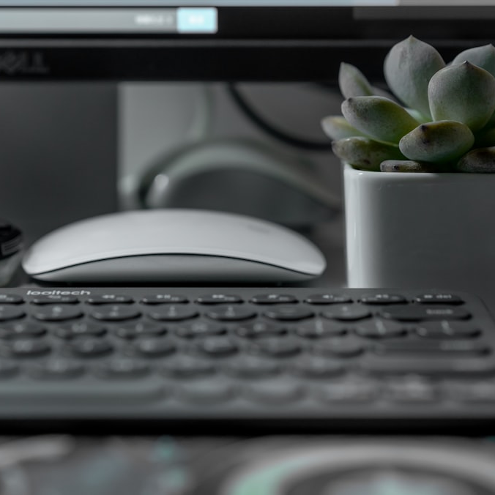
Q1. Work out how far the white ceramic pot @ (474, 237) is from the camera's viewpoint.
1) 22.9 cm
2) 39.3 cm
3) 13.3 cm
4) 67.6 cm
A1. 2)

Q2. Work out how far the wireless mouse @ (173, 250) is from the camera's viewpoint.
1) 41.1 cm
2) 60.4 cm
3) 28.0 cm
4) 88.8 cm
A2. 1)

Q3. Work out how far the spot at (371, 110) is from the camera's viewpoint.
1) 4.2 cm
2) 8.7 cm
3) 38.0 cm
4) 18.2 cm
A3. 3)

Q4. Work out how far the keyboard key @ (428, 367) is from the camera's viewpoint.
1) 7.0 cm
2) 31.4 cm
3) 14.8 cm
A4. 2)

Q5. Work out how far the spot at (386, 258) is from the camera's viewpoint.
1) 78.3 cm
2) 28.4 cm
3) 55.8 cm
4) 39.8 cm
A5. 4)

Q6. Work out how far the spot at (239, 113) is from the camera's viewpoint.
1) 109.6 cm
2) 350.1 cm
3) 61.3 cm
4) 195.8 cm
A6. 3)

